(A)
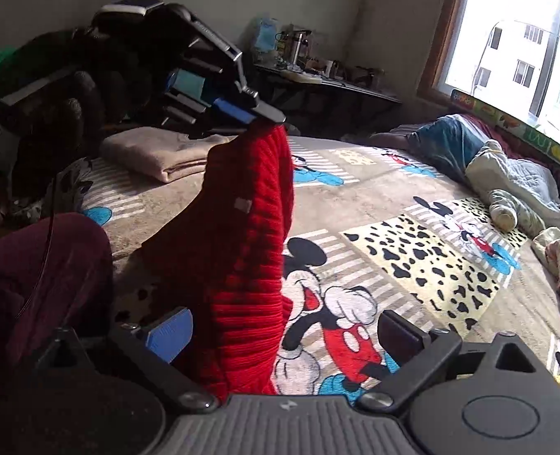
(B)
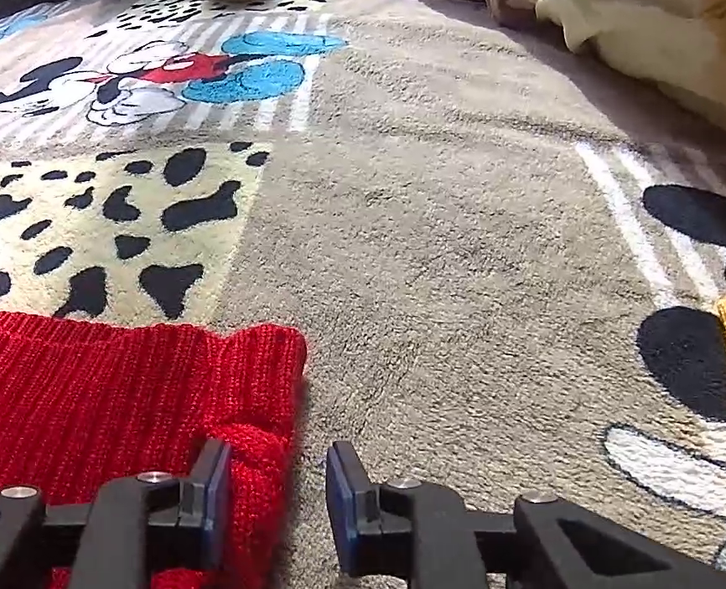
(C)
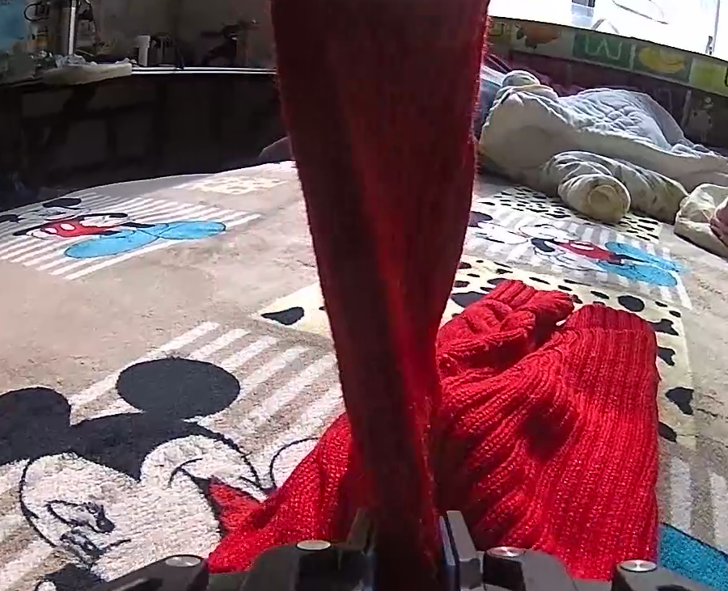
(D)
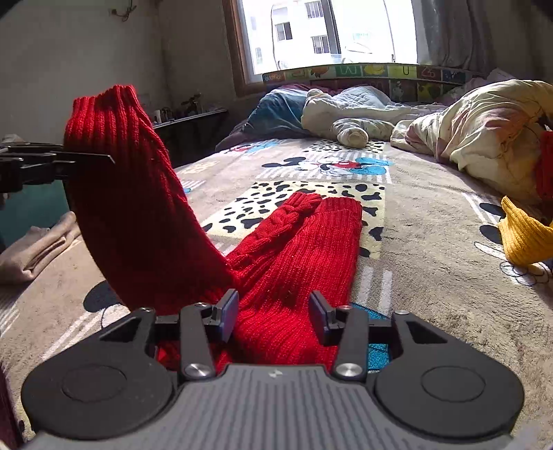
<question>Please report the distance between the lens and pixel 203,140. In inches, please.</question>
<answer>approx. 80.4 inches</answer>
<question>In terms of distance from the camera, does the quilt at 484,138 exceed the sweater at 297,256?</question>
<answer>yes</answer>
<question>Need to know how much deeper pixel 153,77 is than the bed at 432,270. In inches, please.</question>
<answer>approx. 59.6 inches</answer>
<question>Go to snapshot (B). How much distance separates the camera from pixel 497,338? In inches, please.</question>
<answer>approx. 9.0 inches</answer>
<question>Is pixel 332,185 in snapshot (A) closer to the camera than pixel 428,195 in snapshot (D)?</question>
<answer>no</answer>
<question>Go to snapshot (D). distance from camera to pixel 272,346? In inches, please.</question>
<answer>approx. 6.5 inches</answer>
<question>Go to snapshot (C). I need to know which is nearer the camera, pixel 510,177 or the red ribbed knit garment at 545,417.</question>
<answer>the red ribbed knit garment at 545,417</answer>
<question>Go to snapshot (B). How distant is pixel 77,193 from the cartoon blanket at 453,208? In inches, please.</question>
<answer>approx. 8.4 inches</answer>
